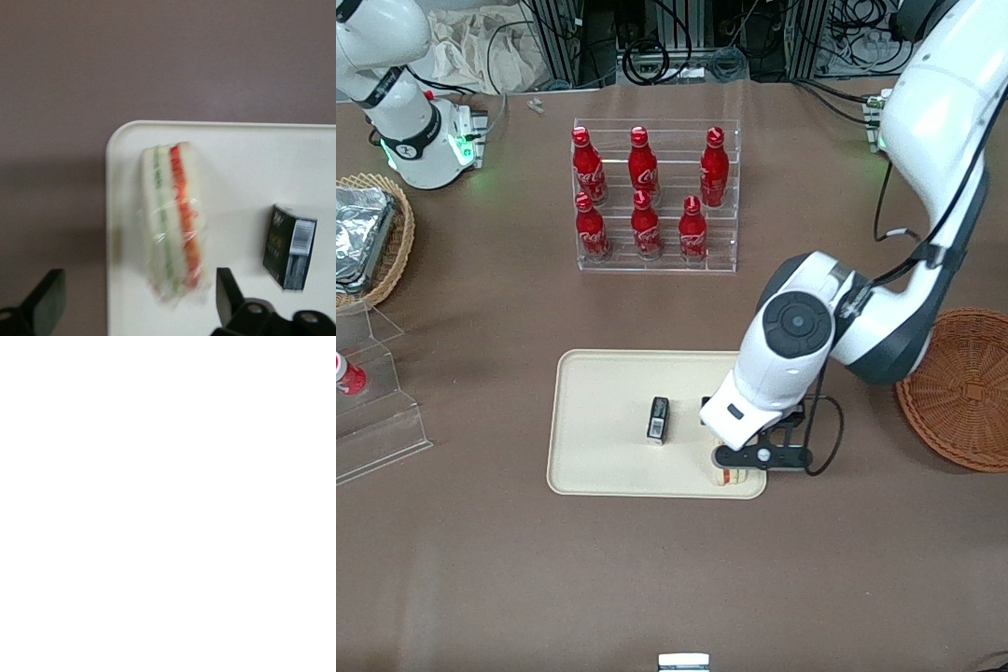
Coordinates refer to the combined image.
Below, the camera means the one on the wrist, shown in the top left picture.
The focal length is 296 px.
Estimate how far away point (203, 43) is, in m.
0.312
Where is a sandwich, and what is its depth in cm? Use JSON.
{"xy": [174, 222], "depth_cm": 23.8}
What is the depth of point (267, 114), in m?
0.323
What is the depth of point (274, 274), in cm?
30.6
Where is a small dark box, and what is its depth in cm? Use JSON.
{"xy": [289, 246], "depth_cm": 28.6}
